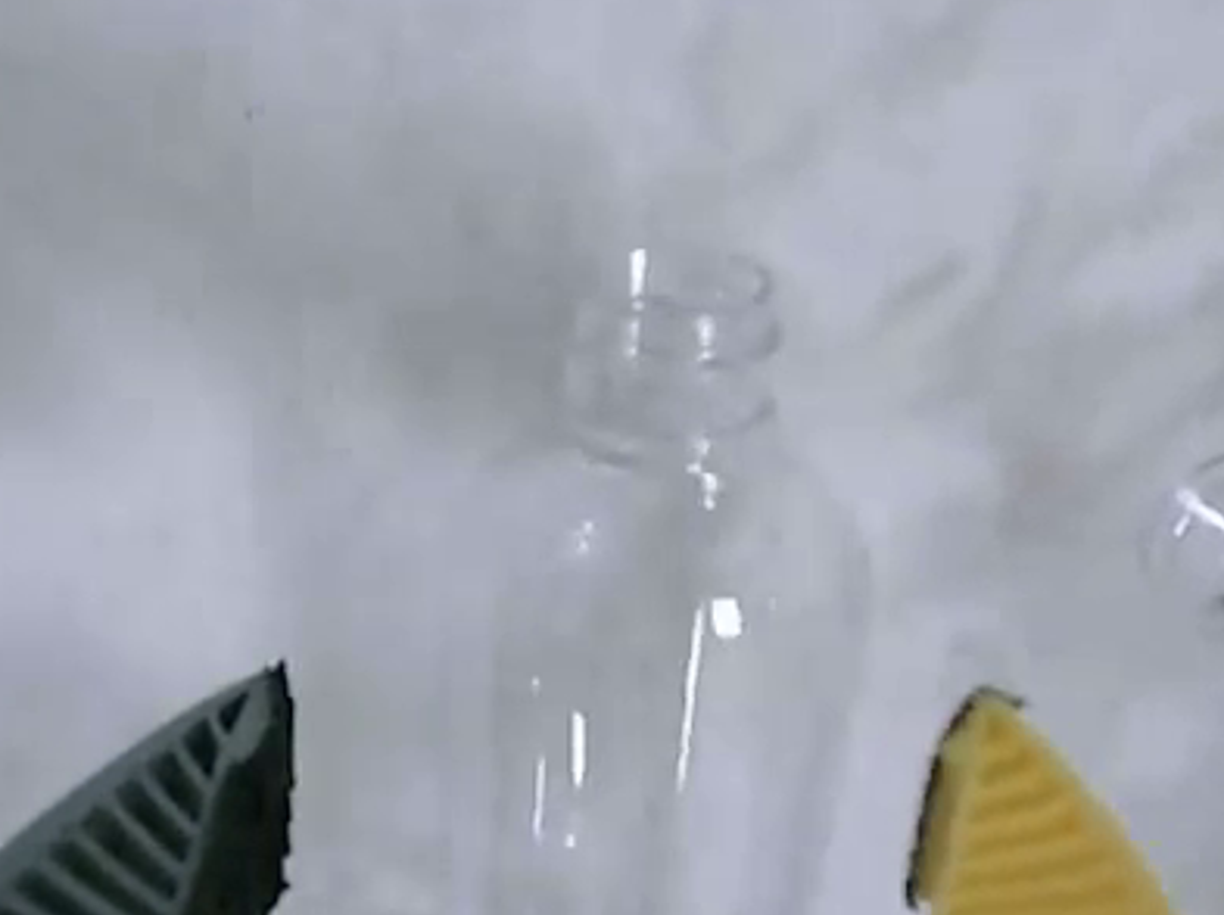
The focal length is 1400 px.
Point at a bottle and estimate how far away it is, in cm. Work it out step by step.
Pixel: (674, 567)
Endpoints: (484, 734), (832, 766)
Size in pixels = √((832 - 484)² + (766 - 734)²) = 349 px
True size ≈ 4.3 cm
Distance from the camera = focal length × true size / size in pixels = 1400 × 4.3 / 349 = 17.2 cm
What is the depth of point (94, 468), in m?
0.152
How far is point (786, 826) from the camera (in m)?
0.176
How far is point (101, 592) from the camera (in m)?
0.160
